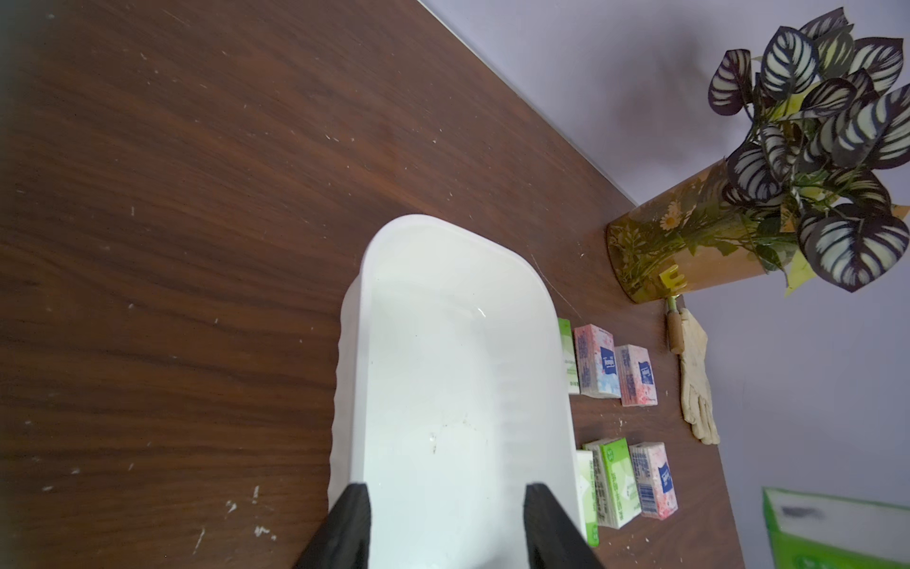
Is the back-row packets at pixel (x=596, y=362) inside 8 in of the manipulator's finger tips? No.
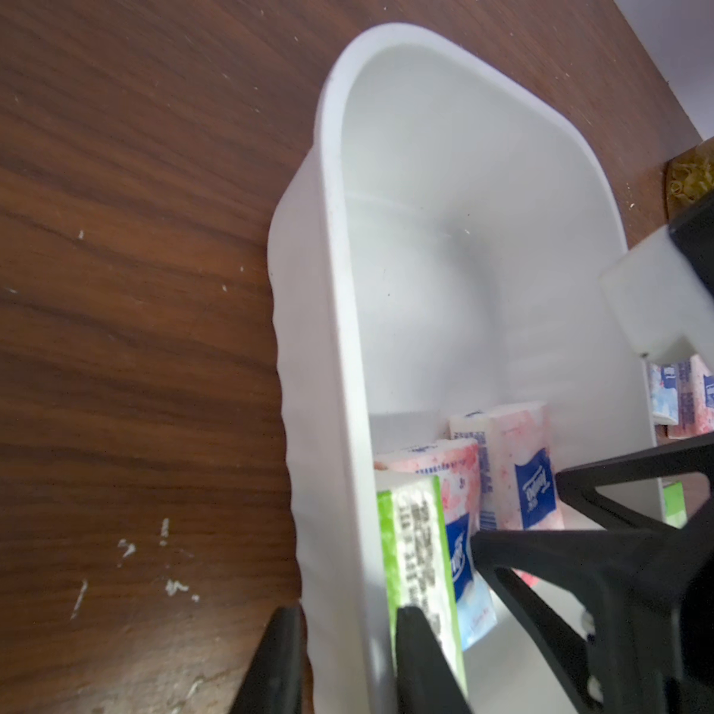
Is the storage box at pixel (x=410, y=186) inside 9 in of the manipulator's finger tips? Yes.
